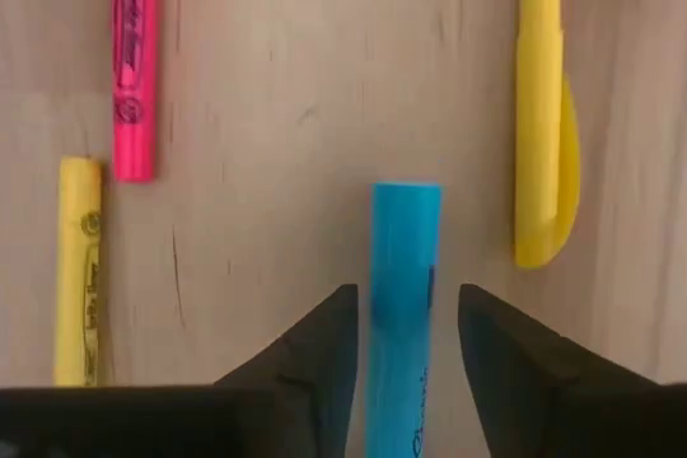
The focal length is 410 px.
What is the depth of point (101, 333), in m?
0.118
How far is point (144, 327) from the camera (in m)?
0.118
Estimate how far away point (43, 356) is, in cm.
11.8
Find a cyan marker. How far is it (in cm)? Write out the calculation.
Pixel: (406, 242)
Opposite edges: (369, 319), (430, 321)
Span in pixels = √((430 − 369)² + (321 − 319)²) = 61 px
Real span ≈ 1.5 cm
Distance = focal length × real span ÷ span in pixels = 410 × 1.5 ÷ 61 = 10.1 cm
